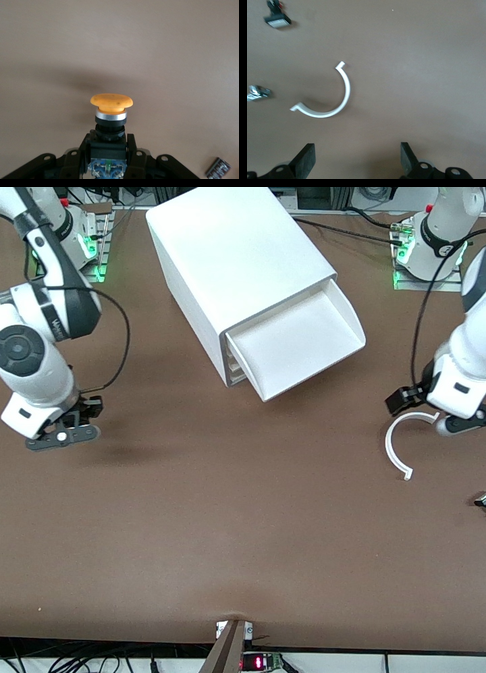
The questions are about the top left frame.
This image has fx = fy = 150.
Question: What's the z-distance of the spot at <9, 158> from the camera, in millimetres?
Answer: 306mm

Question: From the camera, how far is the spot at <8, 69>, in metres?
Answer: 0.268m

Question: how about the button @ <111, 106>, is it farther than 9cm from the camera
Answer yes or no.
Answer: yes

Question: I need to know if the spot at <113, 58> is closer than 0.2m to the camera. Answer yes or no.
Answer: no

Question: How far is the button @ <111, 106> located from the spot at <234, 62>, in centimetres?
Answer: 34.3cm

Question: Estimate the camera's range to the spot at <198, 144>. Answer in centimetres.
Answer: 36.3cm

